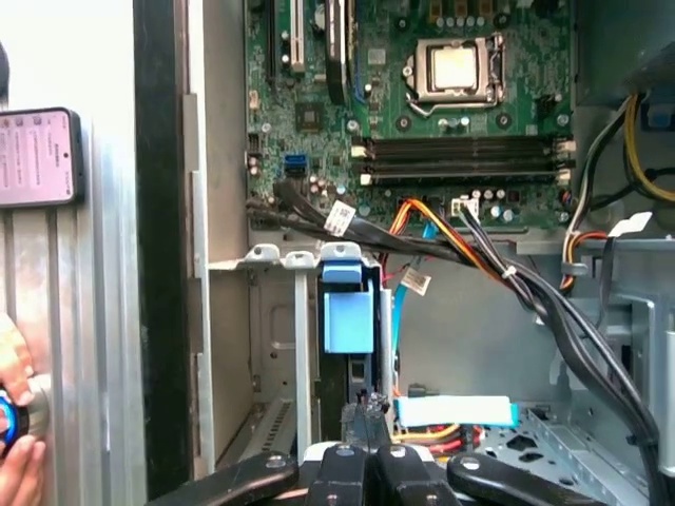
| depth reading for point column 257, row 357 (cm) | 33.8 |
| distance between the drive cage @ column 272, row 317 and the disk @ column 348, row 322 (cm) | 16.8 |
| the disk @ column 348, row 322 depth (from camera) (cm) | 18.2 |
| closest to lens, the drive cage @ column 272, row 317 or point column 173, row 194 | point column 173, row 194 |
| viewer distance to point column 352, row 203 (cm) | 31.8 |
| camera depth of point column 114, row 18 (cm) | 34.1 |
